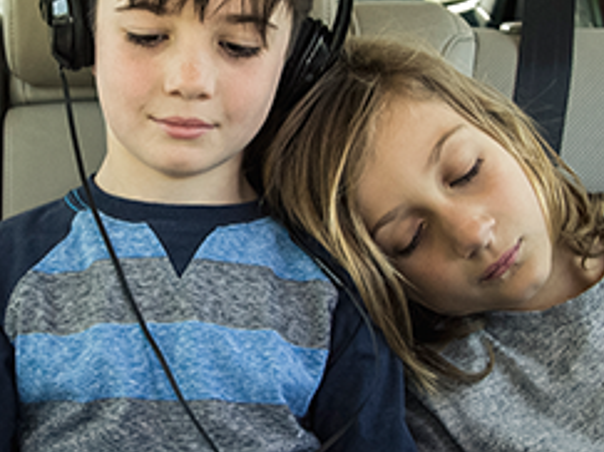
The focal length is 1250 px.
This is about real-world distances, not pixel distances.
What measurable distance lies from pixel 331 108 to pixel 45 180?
40 centimetres

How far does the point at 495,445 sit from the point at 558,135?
1.56 ft

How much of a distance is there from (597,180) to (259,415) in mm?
663

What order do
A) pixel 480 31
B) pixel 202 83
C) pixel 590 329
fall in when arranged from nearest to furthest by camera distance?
pixel 202 83 → pixel 590 329 → pixel 480 31

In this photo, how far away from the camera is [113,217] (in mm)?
1191

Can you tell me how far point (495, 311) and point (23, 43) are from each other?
0.63m

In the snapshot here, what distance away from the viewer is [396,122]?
49.9 inches

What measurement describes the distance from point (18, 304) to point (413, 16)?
70 centimetres

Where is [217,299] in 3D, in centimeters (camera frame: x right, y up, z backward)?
(-8, -7, -114)

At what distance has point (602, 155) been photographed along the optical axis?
1604 mm

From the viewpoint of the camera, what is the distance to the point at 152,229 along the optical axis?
117 centimetres

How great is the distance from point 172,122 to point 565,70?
67 cm

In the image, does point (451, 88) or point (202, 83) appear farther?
point (451, 88)

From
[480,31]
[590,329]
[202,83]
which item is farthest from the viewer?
[480,31]

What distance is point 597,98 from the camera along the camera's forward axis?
1.63 metres

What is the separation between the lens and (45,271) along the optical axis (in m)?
1.15

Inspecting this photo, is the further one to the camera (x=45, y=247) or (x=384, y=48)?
(x=384, y=48)

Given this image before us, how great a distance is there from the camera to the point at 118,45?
112 cm

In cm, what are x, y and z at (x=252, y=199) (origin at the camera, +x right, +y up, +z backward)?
(-5, 3, -125)

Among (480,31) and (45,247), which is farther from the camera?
(480,31)

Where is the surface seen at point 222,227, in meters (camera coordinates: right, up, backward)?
(-0.08, 0.00, -1.19)

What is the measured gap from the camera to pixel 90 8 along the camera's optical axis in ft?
3.87

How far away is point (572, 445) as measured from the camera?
49.5 inches
